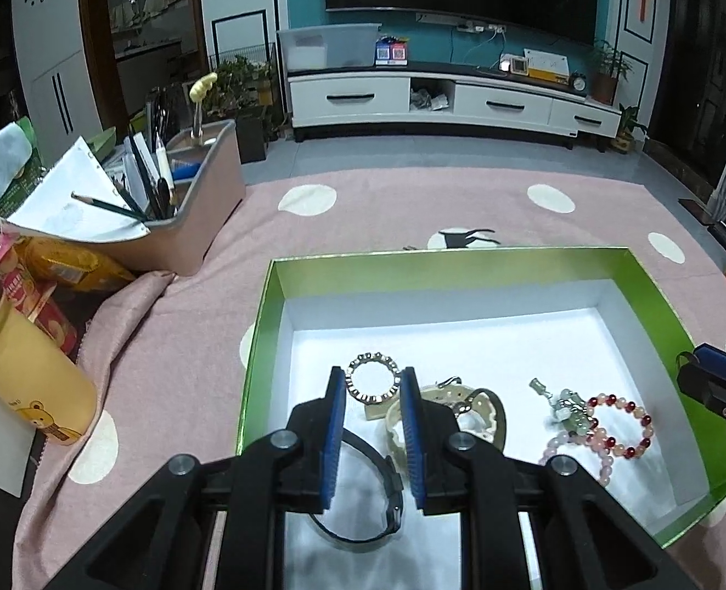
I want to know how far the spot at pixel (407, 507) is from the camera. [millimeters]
164mm
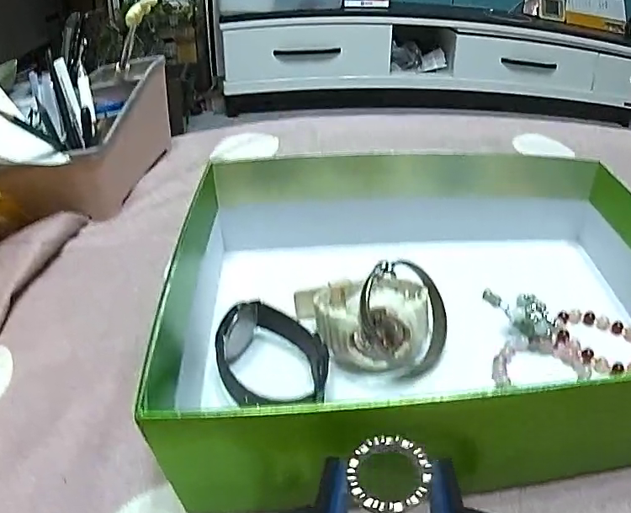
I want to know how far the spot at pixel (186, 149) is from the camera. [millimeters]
539mm
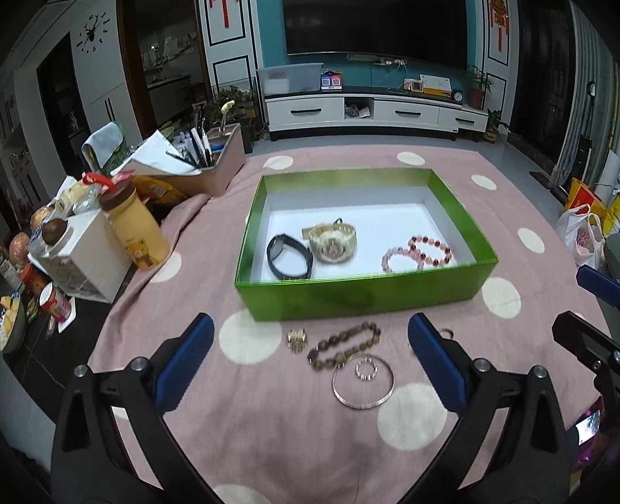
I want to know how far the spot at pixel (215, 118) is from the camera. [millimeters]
1644mm
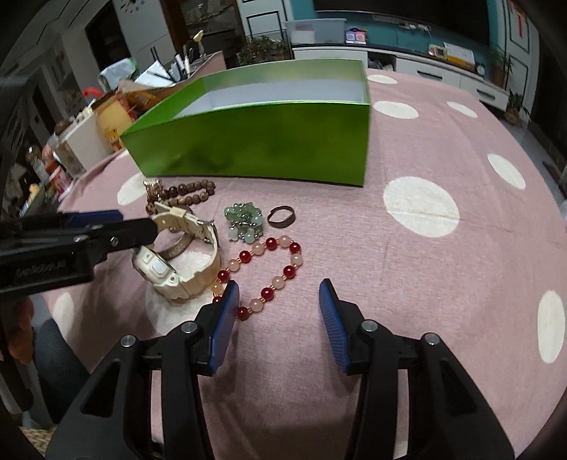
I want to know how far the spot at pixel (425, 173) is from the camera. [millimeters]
173mm
